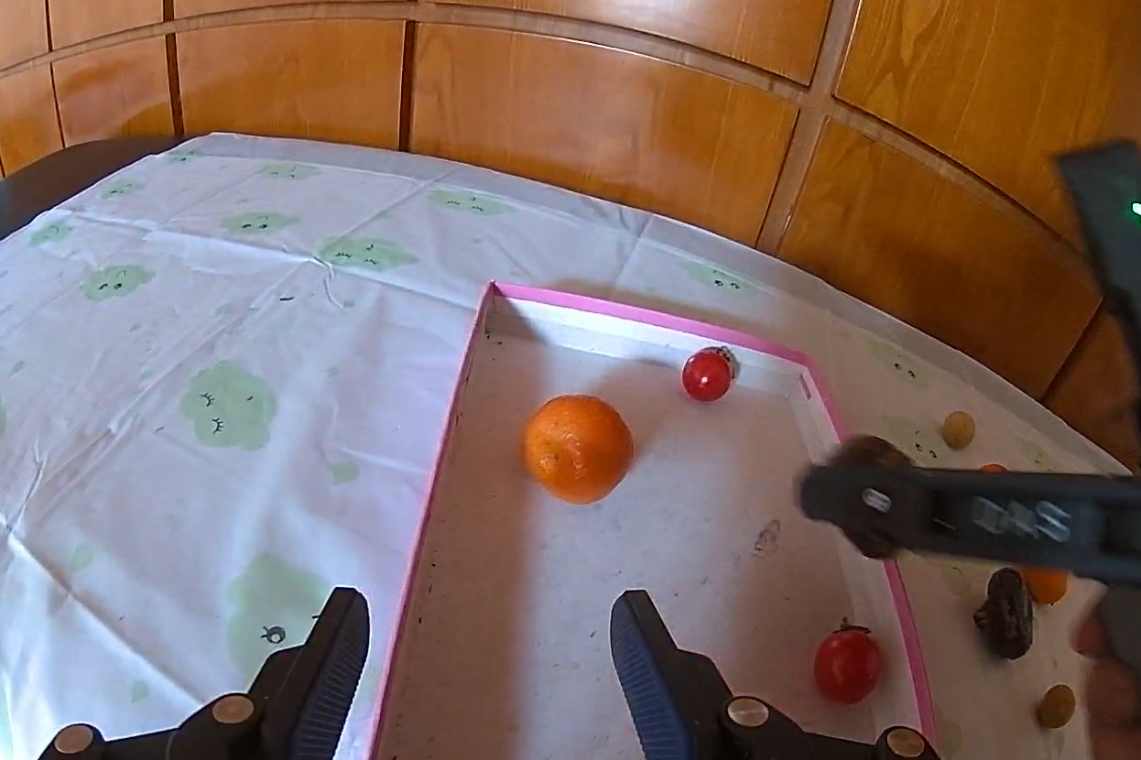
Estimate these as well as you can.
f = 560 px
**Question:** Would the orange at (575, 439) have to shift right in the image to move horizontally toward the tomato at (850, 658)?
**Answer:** Yes

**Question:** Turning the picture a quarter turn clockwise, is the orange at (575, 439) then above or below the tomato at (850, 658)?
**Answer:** Above

